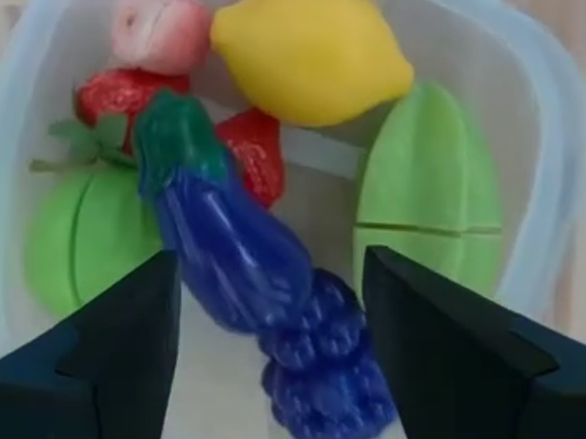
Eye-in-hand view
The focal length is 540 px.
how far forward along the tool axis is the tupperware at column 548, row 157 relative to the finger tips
5.4 centimetres.
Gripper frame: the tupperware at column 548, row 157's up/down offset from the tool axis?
0.7 centimetres up.
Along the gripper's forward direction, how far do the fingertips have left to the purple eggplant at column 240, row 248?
3.1 centimetres.
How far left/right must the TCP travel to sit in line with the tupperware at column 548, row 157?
8.6 centimetres to the right.
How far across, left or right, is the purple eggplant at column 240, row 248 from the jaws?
0.5 centimetres to the left.
